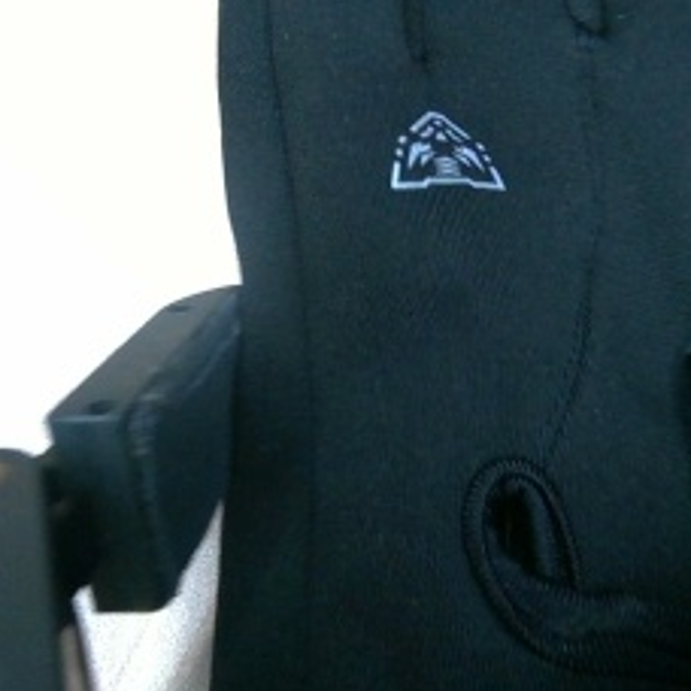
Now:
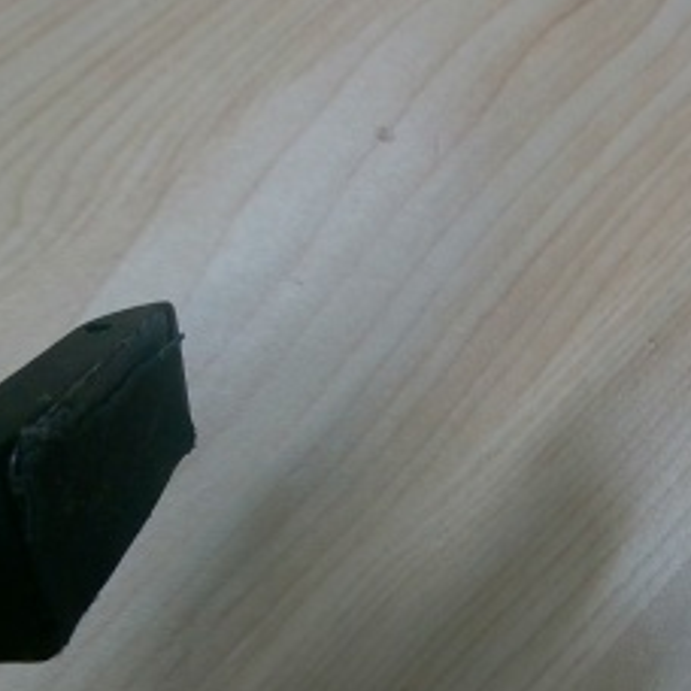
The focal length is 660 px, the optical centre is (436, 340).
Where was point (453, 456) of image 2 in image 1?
out of view
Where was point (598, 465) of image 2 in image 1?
out of view
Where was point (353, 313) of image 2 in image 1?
out of view
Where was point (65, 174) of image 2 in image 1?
out of view
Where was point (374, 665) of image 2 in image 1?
out of view
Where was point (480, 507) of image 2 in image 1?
out of view
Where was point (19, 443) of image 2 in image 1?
on the gripper
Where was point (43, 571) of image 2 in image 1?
on the gripper
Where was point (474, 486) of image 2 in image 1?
out of view
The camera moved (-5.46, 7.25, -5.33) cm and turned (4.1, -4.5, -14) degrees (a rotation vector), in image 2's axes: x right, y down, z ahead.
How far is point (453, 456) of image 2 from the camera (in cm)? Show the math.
Same point in image 1: out of view, so can't triangulate
Estimated depth ≈ 12.4 cm
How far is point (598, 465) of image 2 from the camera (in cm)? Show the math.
Same point in image 1: out of view, so can't triangulate
Estimated depth ≈ 12.6 cm
